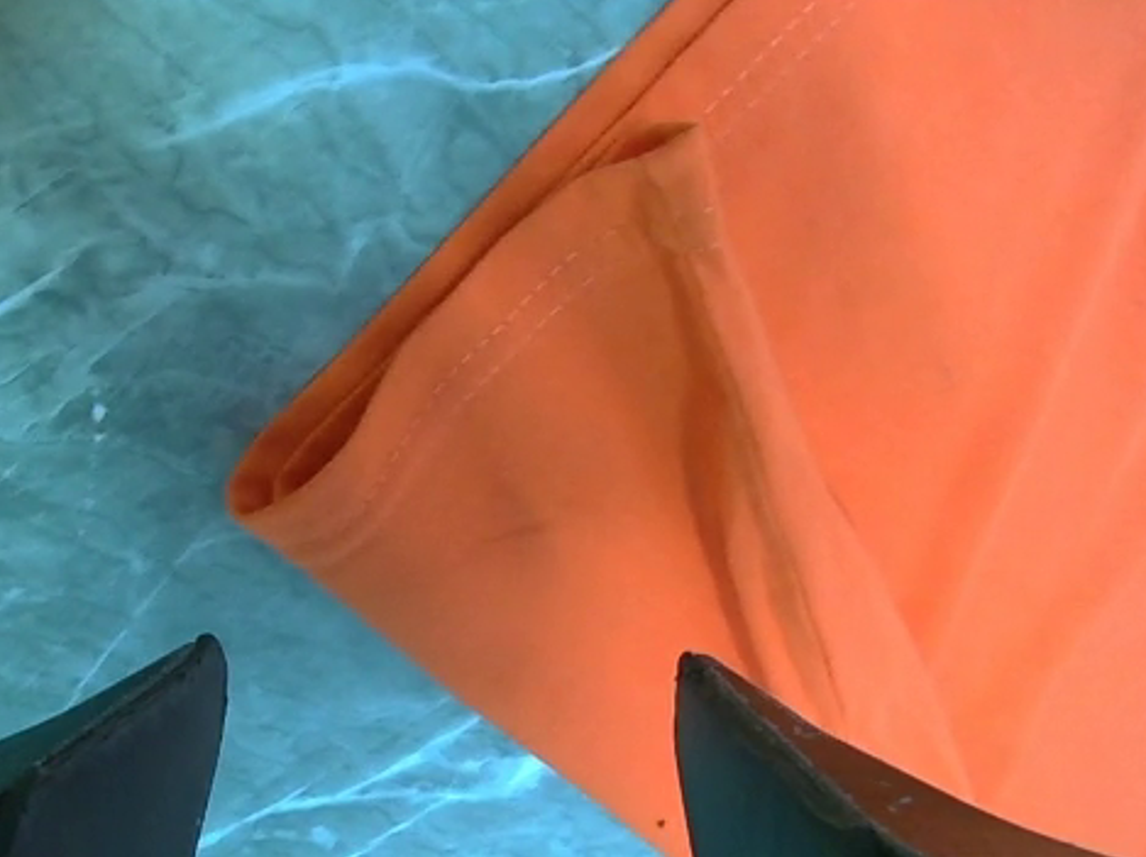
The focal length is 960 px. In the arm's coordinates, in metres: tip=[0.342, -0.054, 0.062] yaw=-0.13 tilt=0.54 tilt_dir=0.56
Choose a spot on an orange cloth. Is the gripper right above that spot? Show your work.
Orange cloth: at (839, 372)
Going straight down, the gripper lands at: (349, 520)
Gap right in the image ≈ 0.116 m
Gap up in the image ≈ 0.015 m
Image right, in the arm's axes = (cos(yaw), sin(yaw)) = (cos(-0.13), sin(-0.13)) = (0.992, -0.130)
Image up, in the arm's axes = (-sin(yaw), cos(yaw)) = (0.130, 0.992)
Move = gap right × image right + gap up × image up = 0.116 × (0.992, -0.130) + 0.015 × (0.130, 0.992) = (0.117, 0.000) m
Target = tip + move = (0.342, -0.054) + (0.117, 0.000) = (0.459, -0.054) m
Distance to move = √(0.117² + 0.000²) = 0.117 m
Lined up (within 0.02 m)? 0.117 ≥ 0.02, so no
